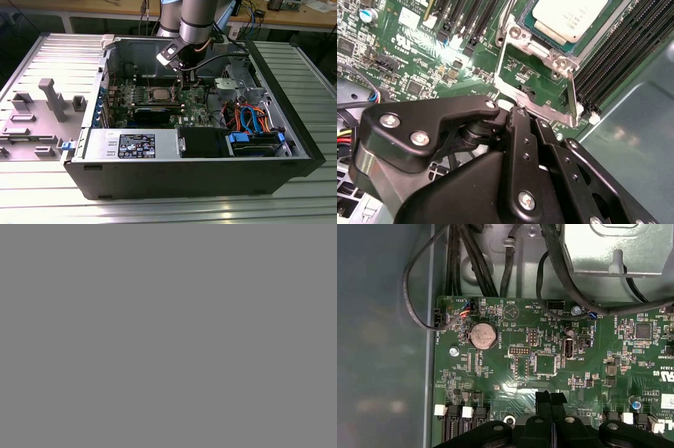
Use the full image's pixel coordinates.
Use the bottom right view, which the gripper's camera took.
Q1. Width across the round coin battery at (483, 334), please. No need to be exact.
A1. Just about 22 millimeters.

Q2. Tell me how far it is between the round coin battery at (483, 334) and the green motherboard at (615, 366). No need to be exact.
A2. It's about 104 millimeters.

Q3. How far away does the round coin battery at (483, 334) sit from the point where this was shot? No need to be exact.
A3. Roughly 187 millimeters.

